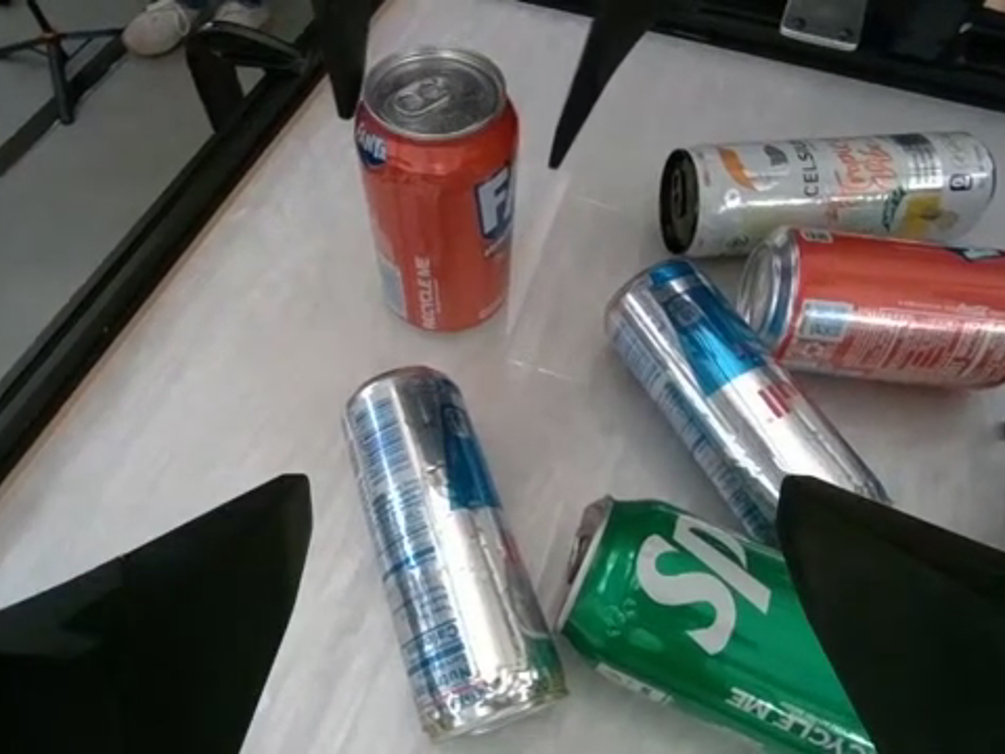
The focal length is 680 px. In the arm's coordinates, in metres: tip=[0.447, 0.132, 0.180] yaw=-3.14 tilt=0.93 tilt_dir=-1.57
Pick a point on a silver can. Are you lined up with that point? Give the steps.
Silver can: at (474, 635)
Going straight down, the gripper lands at: (507, 659)
Error right in the picture ≈ -0.010 m
Error up in the picture ≈ 0.008 m
Picture right, in the arm's axes = (cos(yaw), sin(yaw)) = (cos(-3.14), sin(-3.14)) = (-1.000, -0.002)
Picture up, in the arm's axes = (-sin(yaw), cos(yaw)) = (0.002, -1.000)
Move = error right * picture right + error up * picture up = -0.010 * (-1.000, -0.002) + 0.008 * (0.002, -1.000) = (0.010, -0.008) m
Goal = tip + move = (0.447, 0.132) + (0.010, -0.008) = (0.457, 0.124) m
Length of the move = sqrt(0.010^2 + (-0.008)^2) = 0.013 m
Lined up (within 0.02 m)? 0.013 < 0.02, so yes
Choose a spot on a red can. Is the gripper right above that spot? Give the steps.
Red can: at (436, 118)
Going straight down, the gripper lands at: (507, 659)
Error right in the picture ≈ -0.025 m
Error up in the picture ≈ 0.173 m
Picture right, in the arm's axes = (cos(yaw), sin(yaw)) = (cos(-3.14), sin(-3.14)) = (-1.000, -0.002)
Picture up, in the arm's axes = (-sin(yaw), cos(yaw)) = (0.002, -1.000)
Move = error right * picture right + error up * picture up = -0.025 * (-1.000, -0.002) + 0.173 * (0.002, -1.000) = (0.025, -0.173) m
Goal = tip + move = (0.447, 0.132) + (0.025, -0.173) = (0.472, -0.041) m
Length of the move = sqrt(0.025^2 + (-0.173)^2) = 0.175 m
Lined up (within 0.02 m)? 0.175 >= 0.02, so no
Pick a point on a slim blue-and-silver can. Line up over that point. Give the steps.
Slim blue-and-silver can: at (756, 432)
Going straight down, the gripper lands at: (507, 659)
Error right in the picture ≈ 0.100 m
Error up in the picture ≈ 0.086 m
Picture right, in the arm's axes = (cos(yaw), sin(yaw)) = (cos(-3.14), sin(-3.14)) = (-1.000, -0.002)
Picture up, in the arm's axes = (-sin(yaw), cos(yaw)) = (0.002, -1.000)
Move = error right * picture right + error up * picture up = 0.100 * (-1.000, -0.002) + 0.086 * (0.002, -1.000) = (-0.100, -0.086) m
Goal = tip + move = (0.447, 0.132) + (-0.100, -0.086) = (0.347, 0.046) m
Length of the move = sqrt((-0.100)^2 + (-0.086)^2) = 0.132 m
Lined up to begin with (within 0.02 m)? 0.132 >= 0.02, so no
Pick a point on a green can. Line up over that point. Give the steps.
Green can: at (683, 618)
Going straight down, the gripper lands at: (507, 659)
Error right in the picture ≈ 0.056 m
Error up in the picture ≈ 0.011 m
Picture right, in the arm's axes = (cos(yaw), sin(yaw)) = (cos(-3.14), sin(-3.14)) = (-1.000, -0.002)
Picture up, in the arm's axes = (-sin(yaw), cos(yaw)) = (0.002, -1.000)
Move = error right * picture right + error up * picture up = 0.056 * (-1.000, -0.002) + 0.011 * (0.002, -1.000) = (-0.056, -0.011) m
Goal = tip + move = (0.447, 0.132) + (-0.056, -0.011) = (0.391, 0.121) m
Length of the move = sqrt((-0.056)^2 + (-0.011)^2) = 0.057 m
Lined up to begin with (within 0.02 m)? 0.057 >= 0.02, so no
